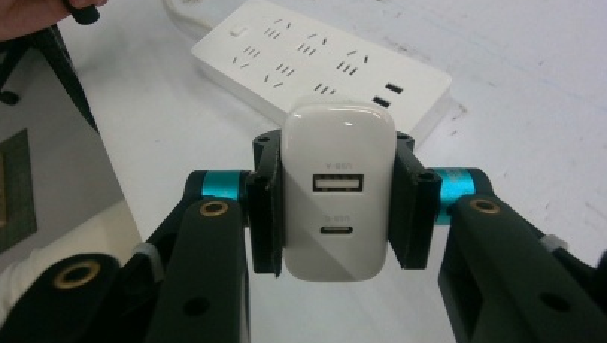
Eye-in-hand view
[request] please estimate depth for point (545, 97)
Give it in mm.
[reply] I'd say 222 millimetres.
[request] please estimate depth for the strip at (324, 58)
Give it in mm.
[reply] I'd say 249 millimetres.
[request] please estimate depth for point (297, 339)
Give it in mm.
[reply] I'd say 184 millimetres.
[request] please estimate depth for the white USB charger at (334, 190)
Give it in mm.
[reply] I'd say 93 millimetres.
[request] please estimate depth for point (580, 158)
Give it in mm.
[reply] I'd say 196 millimetres.
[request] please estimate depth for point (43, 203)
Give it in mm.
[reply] I'd say 1315 millimetres.
